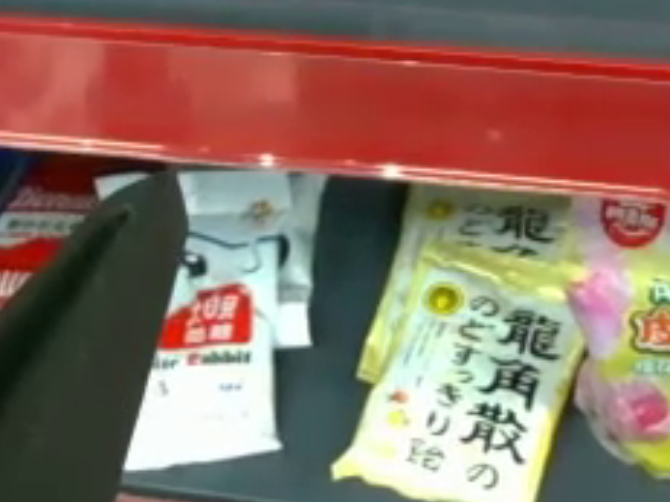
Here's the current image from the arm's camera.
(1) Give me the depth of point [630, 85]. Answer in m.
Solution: 0.245 m.
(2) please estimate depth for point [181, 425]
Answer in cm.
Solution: Estimated at 65.4 cm.
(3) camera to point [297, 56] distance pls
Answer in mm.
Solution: Roughly 270 mm from the viewpoint.
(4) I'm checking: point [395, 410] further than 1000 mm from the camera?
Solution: no
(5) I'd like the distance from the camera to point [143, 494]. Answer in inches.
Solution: About 25.7 in from the camera.
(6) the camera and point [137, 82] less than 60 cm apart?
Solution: yes
